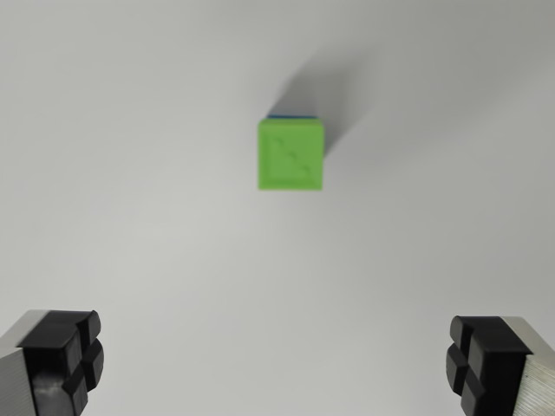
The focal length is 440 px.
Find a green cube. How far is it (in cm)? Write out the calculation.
Position in the image: (290, 142)
Endpoints: (258, 153), (323, 153)
Apparent span = 323 - 258 = 65 px
True span ≈ 5.2 cm
Depth = focal length · true span / apparent span = 440 · 5.2 / 65 = 35.2 cm
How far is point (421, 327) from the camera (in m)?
0.521
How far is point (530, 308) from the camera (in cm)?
51.2
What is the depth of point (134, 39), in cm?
43.2
